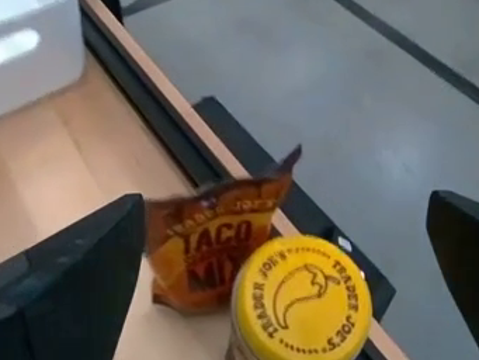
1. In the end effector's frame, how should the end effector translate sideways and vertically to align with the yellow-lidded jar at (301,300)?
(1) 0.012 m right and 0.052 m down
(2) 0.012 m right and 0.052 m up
1
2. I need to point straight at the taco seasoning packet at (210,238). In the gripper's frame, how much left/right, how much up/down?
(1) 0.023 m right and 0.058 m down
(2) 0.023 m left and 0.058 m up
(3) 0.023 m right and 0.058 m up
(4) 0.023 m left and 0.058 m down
4
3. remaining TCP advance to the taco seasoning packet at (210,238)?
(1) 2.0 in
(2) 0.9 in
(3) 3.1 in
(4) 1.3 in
3
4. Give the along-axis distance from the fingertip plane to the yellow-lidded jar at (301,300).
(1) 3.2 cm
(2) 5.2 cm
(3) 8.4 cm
1
